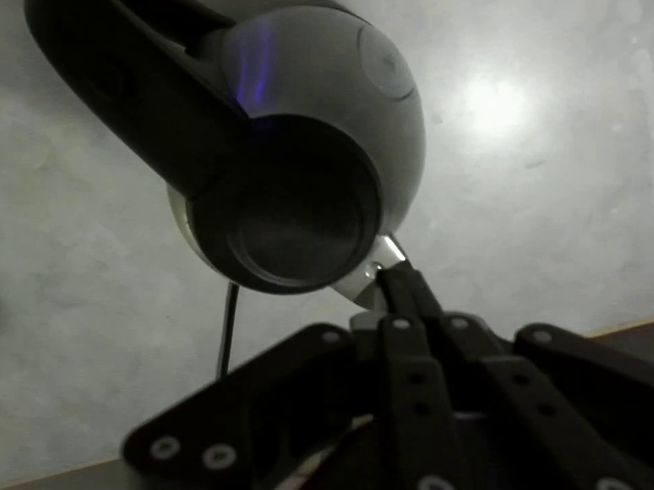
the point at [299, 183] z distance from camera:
179 mm
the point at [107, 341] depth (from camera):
516 mm
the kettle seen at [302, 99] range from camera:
190 mm
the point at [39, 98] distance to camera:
412 mm
